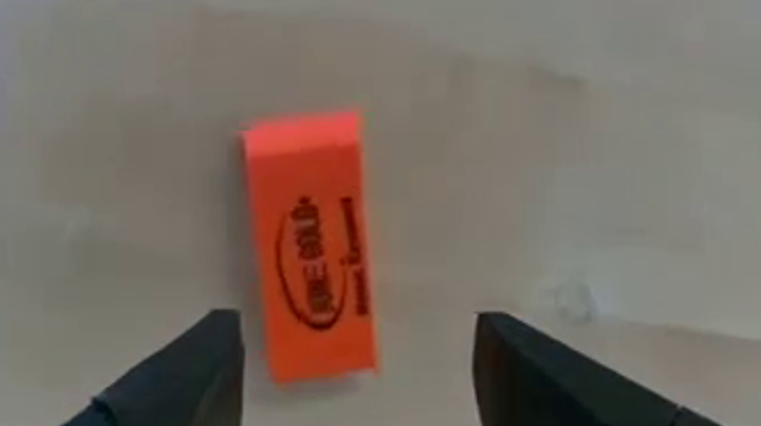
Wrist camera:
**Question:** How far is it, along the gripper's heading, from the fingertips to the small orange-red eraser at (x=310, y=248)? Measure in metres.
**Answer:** 0.030

